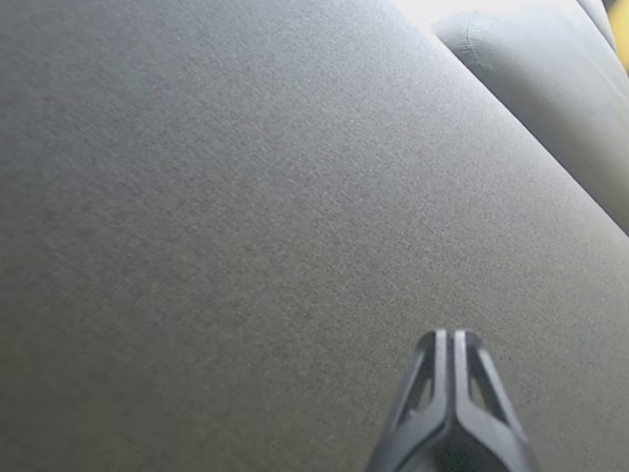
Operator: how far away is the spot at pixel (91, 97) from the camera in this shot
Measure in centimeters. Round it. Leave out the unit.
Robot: 21
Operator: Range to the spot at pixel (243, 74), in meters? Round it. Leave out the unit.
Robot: 0.26
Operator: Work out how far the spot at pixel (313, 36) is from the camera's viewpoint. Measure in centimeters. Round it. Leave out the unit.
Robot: 32
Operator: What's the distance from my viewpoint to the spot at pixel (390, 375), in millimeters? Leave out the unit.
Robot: 205
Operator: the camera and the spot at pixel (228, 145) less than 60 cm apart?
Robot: Yes.
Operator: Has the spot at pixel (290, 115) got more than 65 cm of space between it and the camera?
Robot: No.
